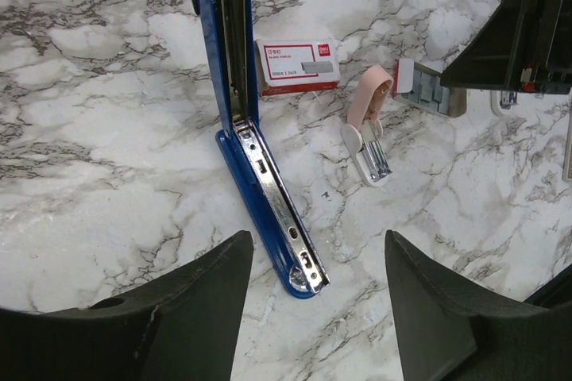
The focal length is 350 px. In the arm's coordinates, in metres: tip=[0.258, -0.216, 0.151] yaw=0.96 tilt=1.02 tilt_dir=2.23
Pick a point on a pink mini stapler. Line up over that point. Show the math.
Pink mini stapler: at (366, 118)
Spot straight below the gripper: (247, 230)
Error right in the picture ≈ 0.092 m
Error up in the picture ≈ 0.094 m
Picture right, in the arm's axes = (cos(yaw), sin(yaw)) = (cos(0.96), sin(0.96)) = (0.574, 0.819)
Picture up, in the arm's axes = (-sin(yaw), cos(yaw)) = (-0.819, 0.574)
Move = error right × picture right + error up × picture up = 0.092 × (0.574, 0.819) + 0.094 × (-0.819, 0.574) = (-0.024, 0.129) m
Goal = tip + move = (0.258, -0.216) + (-0.024, 0.129) = (0.234, -0.087) m
Length of the move = √((-0.024)² + 0.129²) = 0.131 m
Lined up before moving (within 0.02 m)? 0.131 ≥ 0.02, so no
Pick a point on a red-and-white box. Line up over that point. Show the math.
Red-and-white box: at (298, 65)
Spot straight below the gripper: (247, 230)
Error right in the picture ≈ 0.034 m
Error up in the picture ≈ 0.133 m
Picture right, in the arm's axes = (cos(yaw), sin(yaw)) = (cos(0.96), sin(0.96)) = (0.574, 0.819)
Picture up, in the arm's axes = (-sin(yaw), cos(yaw)) = (-0.819, 0.574)
Move = error right × picture right + error up × picture up = 0.034 × (0.574, 0.819) + 0.133 × (-0.819, 0.574) = (-0.089, 0.104) m
Goal = tip + move = (0.258, -0.216) + (-0.089, 0.104) = (0.169, -0.112) m
Length of the move = √((-0.089)² + 0.104²) = 0.137 m
Lined up before moving (within 0.02 m)? 0.137 ≥ 0.02, so no
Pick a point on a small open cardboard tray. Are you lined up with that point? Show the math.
Small open cardboard tray: at (430, 86)
Spot straight below the gripper: (247, 230)
Error right in the picture ≈ 0.179 m
Error up in the picture ≈ 0.144 m
Picture right, in the arm's axes = (cos(yaw), sin(yaw)) = (cos(0.96), sin(0.96)) = (0.574, 0.819)
Picture up, in the arm's axes = (-sin(yaw), cos(yaw)) = (-0.819, 0.574)
Move = error right × picture right + error up × picture up = 0.179 × (0.574, 0.819) + 0.144 × (-0.819, 0.574) = (-0.015, 0.229) m
Goal = tip + move = (0.258, -0.216) + (-0.015, 0.229) = (0.243, 0.013) m
Length of the move = √((-0.015)² + 0.229²) = 0.229 m
Lined up (within 0.02 m)? 0.229 ≥ 0.02, so no
